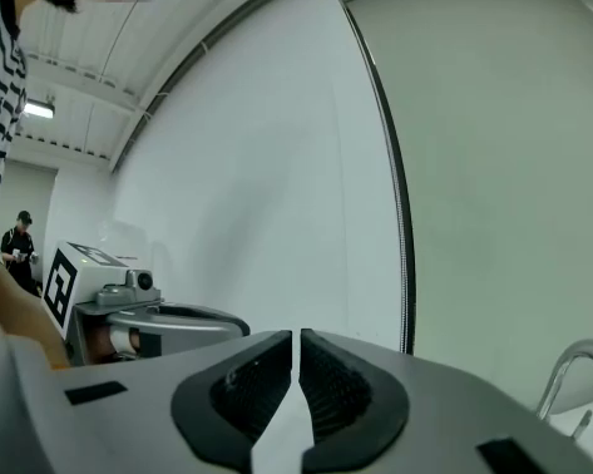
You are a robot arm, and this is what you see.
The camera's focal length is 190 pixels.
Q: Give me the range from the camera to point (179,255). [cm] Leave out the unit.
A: 71.0
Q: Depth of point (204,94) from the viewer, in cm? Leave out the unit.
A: 83.9
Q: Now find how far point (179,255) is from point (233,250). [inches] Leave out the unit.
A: 14.0
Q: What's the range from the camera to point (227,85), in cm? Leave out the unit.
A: 71.2
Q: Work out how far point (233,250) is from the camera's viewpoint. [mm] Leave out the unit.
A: 525
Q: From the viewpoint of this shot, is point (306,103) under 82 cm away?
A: yes
